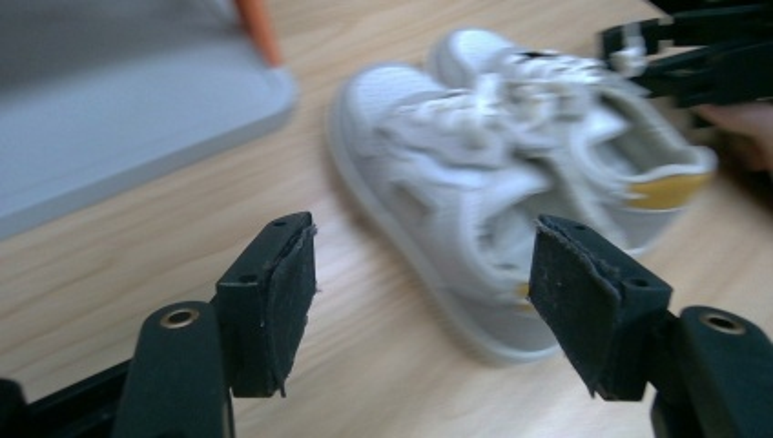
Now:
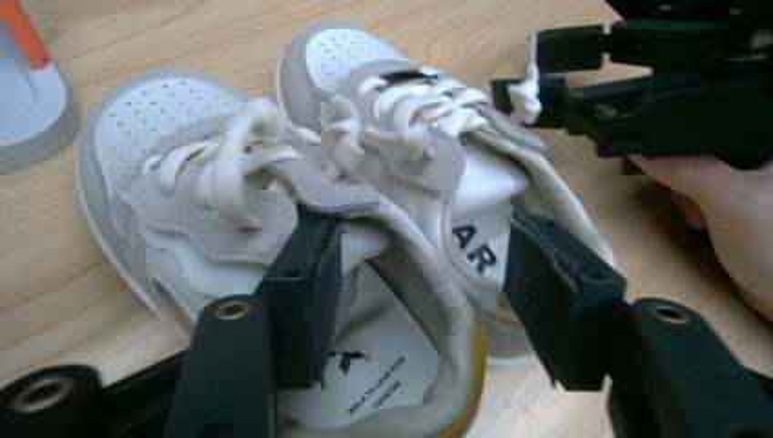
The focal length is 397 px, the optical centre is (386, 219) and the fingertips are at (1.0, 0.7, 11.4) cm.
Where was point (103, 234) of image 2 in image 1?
[355, 159]
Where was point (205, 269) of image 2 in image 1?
[446, 169]
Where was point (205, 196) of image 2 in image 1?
[448, 128]
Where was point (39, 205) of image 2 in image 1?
[286, 155]
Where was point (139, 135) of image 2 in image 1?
[382, 97]
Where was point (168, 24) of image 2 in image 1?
[334, 39]
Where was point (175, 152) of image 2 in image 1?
[420, 104]
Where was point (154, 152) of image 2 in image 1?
[398, 105]
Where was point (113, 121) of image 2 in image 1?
[361, 88]
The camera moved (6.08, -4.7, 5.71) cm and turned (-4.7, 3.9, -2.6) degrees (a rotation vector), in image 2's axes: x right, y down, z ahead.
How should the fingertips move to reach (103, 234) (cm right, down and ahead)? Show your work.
In image 1: (355, 159)
Lens distortion: small
Corrected for the turn = (355, 159) rotated by (4.7, -3.9, 2.6) degrees = (330, 123)
Parallax in x = 330 - 103 = 227 px
Pixels from centre = 330 - 386 = -56 px
Depth = (focal length · move right - pixels from centre · move ahead) / parallax = (397 · 6.08 - (-56) · 5.71) / 227 = (2413.76 - (-319.76)) / 227 = 2733.52 / 227 = 12.0 cm
Right of the camera ≈ -8.7 cm
Down from the camera ≈ 0.5 cm
Offset = (right, down, depth) - fingertips = (-8.7, 0.5, 12.0) - (1.0, 0.7, 11.4) = (-9.7, -0.2, 0.6) cm
Between the fingers? no
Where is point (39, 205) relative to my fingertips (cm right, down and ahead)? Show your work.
In image 1: (286, 155)
Lens distortion: small
Corrected for the turn = (286, 155) rotated by (4.7, -3.9, 2.6) degrees = (259, 114)
Parallax in x = 259 - 39 = 220 px
Pixels from centre = 259 - 386 = -127 px
Depth = (focal length · move right - pixels from centre · move ahead) / parallax = (397 · 6.08 - (-127) · 5.71) / 220 = (2413.76 - (-725.17)) / 220 = 3138.93 / 220 = 14.3 cm
Right of the camera ≈ -12.7 cm
Down from the camera ≈ -0.5 cm
Offset = (right, down, depth) - fingertips = (-12.7, -0.5, 14.3) - (1.0, 0.7, 11.4) = (-13.7, -1.2, 2.9) cm
Between the fingers? no
